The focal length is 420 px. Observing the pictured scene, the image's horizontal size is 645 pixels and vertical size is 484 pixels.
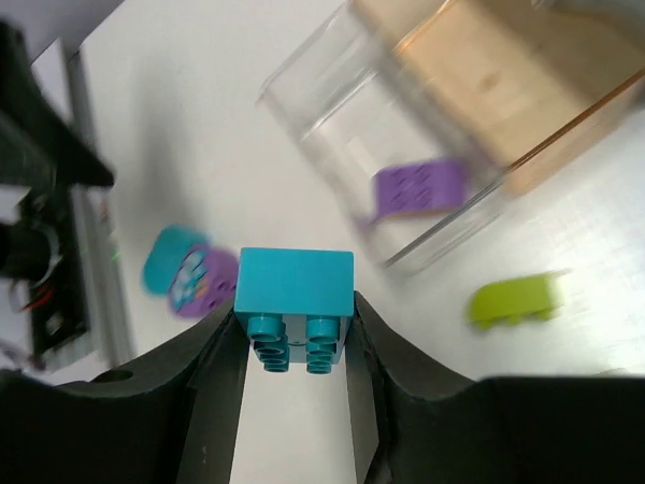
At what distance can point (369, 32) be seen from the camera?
27.1cm

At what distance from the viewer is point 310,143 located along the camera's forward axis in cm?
34.9

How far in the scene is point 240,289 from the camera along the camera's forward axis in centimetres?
11.0

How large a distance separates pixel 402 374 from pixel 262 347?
5.5cm

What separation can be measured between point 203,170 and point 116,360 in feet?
0.668

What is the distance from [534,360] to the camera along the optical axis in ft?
0.806

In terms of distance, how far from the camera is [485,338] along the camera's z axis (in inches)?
10.24

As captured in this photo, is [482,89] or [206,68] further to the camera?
[206,68]

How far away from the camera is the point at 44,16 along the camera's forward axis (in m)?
0.538

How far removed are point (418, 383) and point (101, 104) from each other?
1.767ft

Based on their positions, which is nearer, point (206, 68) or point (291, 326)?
point (291, 326)

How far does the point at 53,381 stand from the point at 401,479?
488 millimetres

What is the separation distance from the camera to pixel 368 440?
83mm

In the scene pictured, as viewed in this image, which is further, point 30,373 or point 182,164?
point 30,373

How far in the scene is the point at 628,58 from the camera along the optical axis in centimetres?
20.7

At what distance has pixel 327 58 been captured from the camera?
0.999 feet

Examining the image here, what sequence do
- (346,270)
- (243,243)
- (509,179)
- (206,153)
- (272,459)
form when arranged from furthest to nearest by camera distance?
(206,153), (243,243), (272,459), (509,179), (346,270)

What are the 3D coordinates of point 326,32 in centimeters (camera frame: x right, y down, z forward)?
(0.2, -14.1, 28.7)

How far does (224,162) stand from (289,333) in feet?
0.967

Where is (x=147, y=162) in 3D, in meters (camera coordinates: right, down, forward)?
(-0.182, -0.082, 0.436)

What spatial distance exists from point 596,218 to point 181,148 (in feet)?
1.162

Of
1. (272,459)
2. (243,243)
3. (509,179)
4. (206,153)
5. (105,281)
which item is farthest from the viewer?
(105,281)

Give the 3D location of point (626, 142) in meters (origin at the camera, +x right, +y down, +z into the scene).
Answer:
(0.177, -0.058, 0.247)
